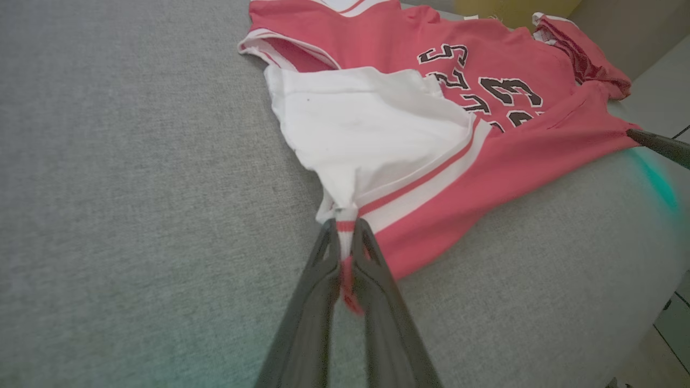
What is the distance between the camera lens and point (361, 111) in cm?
16.2

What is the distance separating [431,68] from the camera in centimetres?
22.7

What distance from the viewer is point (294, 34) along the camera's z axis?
194 mm

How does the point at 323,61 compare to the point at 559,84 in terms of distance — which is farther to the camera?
the point at 559,84

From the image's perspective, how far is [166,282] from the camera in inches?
3.86

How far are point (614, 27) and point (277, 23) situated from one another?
92.2 cm

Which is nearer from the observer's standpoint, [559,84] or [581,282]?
[581,282]

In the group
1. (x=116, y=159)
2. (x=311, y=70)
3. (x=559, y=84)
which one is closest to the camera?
(x=116, y=159)

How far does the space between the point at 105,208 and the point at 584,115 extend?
1.339 feet

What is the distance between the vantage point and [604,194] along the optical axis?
220mm

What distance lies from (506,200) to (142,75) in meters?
0.230

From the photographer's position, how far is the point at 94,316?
0.087 metres

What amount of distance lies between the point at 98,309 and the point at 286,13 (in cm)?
22.8

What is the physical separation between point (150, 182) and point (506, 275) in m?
0.187

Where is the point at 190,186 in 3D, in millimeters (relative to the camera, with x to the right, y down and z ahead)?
(-70, -9, 118)

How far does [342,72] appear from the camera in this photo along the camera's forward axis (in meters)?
0.178

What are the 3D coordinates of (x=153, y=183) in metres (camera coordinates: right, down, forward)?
(-0.084, -0.010, 0.114)

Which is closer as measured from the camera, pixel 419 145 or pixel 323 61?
pixel 419 145

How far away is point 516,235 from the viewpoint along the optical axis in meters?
0.164

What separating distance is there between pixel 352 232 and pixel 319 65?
14.8cm

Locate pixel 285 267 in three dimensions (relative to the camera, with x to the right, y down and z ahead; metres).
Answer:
(-0.025, 0.027, 0.113)

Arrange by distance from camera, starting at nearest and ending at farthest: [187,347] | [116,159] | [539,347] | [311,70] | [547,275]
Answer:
[187,347]
[116,159]
[539,347]
[547,275]
[311,70]

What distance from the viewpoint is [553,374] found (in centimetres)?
13.1
